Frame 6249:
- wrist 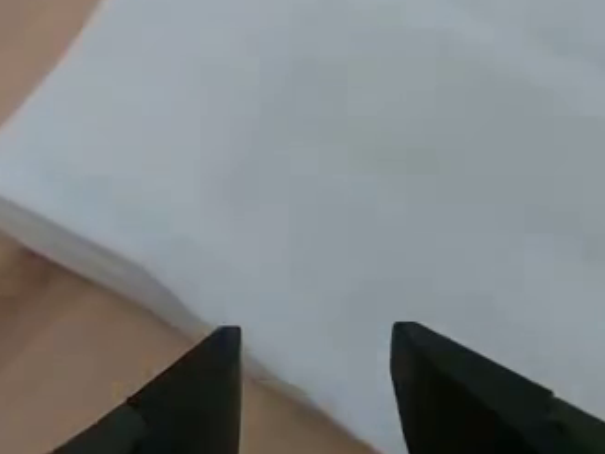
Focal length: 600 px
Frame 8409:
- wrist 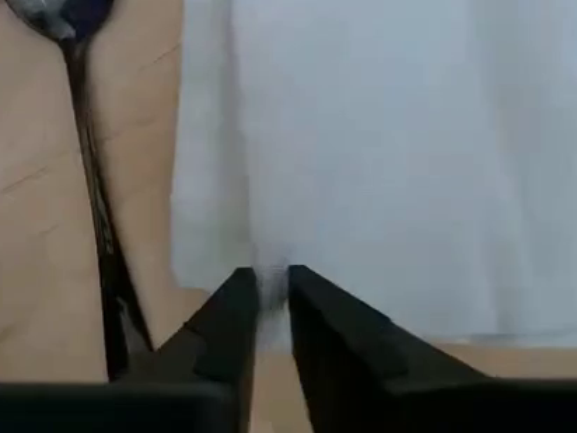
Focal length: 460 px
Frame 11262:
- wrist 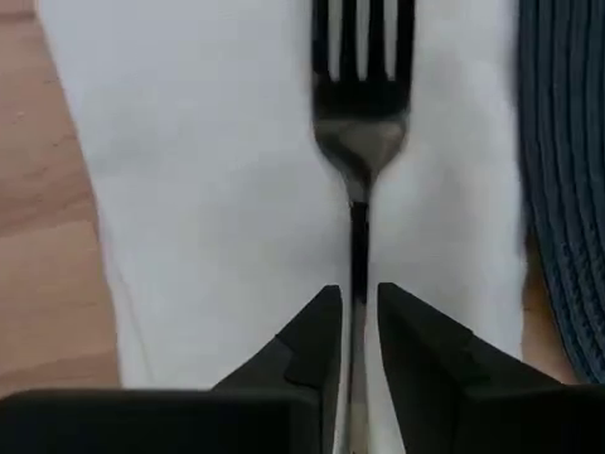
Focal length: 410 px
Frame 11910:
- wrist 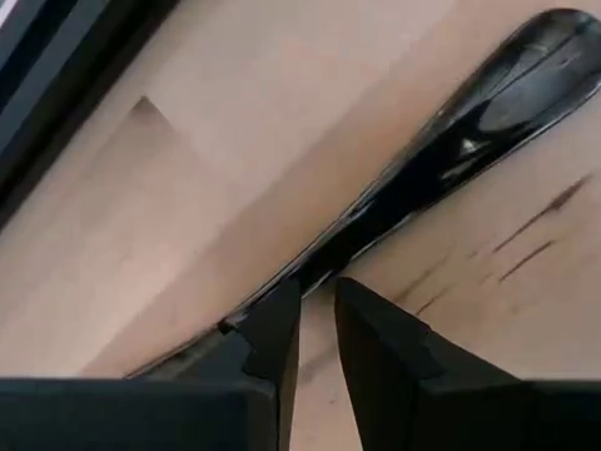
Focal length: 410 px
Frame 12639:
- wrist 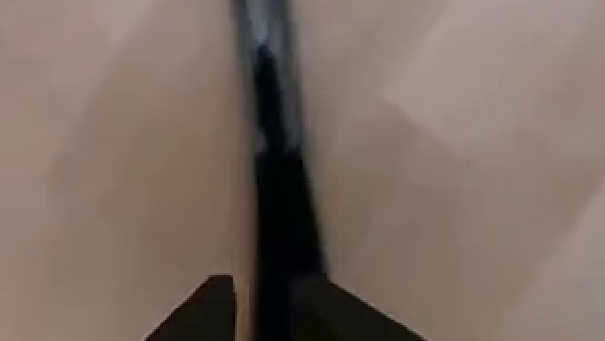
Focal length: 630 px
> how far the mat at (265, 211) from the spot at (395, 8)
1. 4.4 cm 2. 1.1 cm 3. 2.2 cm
1
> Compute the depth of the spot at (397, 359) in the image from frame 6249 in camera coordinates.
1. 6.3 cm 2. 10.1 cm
2
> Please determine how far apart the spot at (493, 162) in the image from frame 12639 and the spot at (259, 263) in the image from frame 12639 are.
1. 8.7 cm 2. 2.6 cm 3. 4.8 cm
3
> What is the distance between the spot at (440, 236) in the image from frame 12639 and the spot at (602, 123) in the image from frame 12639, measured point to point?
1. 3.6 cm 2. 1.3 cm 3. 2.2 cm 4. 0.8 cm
1
